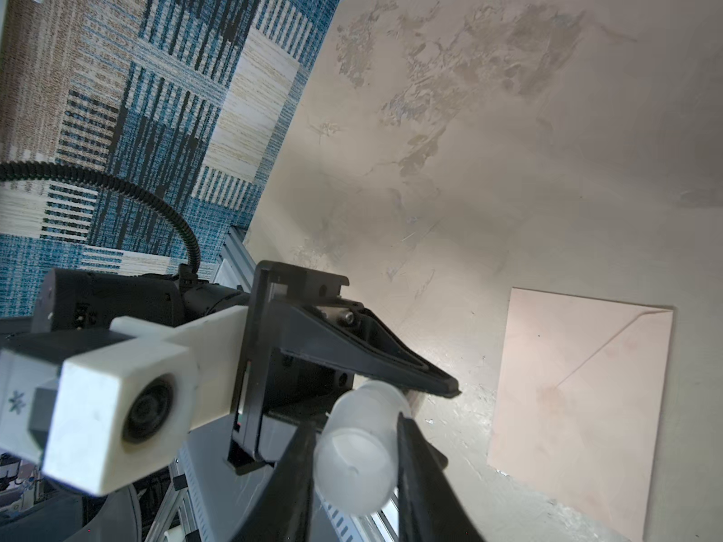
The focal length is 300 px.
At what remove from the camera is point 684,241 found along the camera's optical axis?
22.8 cm

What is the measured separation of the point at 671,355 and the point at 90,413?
0.333 metres

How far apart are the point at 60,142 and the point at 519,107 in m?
0.659

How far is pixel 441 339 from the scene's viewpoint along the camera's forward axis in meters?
0.345

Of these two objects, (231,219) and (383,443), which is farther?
(231,219)

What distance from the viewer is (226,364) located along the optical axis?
0.148m

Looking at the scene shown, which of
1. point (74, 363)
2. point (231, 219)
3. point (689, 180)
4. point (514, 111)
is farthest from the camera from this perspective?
point (231, 219)

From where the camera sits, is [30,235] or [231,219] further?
[231,219]

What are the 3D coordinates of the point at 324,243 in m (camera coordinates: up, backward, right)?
(0.041, -0.491, -0.060)

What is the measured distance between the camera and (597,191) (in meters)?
0.265

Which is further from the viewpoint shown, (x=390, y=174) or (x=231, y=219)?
(x=231, y=219)

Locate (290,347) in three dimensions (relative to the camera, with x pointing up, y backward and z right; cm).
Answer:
(-3.2, -13.8, -3.2)

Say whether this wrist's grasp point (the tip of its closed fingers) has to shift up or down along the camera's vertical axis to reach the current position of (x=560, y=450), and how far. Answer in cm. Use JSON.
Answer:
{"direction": "down", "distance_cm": 9.3}

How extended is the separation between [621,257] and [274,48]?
631 mm

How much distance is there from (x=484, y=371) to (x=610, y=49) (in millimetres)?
296

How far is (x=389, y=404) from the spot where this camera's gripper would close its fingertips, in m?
0.016

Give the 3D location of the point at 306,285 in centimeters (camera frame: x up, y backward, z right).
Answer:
(-0.7, -16.6, -3.0)

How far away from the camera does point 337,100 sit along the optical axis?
1.668 ft

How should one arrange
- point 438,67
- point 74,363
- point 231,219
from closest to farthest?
point 74,363, point 438,67, point 231,219

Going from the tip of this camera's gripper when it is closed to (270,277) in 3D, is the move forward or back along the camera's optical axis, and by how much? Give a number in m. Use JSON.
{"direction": "forward", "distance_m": 0.065}

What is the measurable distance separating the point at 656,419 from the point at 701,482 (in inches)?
1.54

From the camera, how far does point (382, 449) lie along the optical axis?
8.4cm

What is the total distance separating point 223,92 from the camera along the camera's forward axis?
56.4cm

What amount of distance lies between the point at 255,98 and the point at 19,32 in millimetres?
320

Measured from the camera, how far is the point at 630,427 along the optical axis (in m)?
0.237

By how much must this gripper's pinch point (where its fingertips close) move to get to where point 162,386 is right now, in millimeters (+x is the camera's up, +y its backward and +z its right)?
(15, 0, -60)

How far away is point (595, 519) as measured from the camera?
0.245 metres
